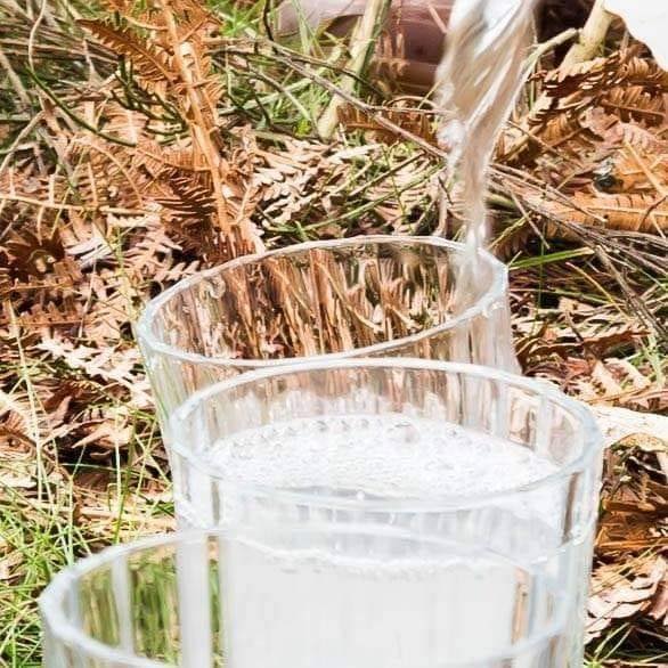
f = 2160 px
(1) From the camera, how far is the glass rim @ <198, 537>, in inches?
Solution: Roughly 13.1 inches.
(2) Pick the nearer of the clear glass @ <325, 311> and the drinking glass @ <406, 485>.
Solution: The drinking glass.
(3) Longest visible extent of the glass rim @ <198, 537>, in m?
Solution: Roughly 0.076 meters.
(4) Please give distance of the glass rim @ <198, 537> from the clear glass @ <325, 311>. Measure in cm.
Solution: Roughly 18.9 centimeters.
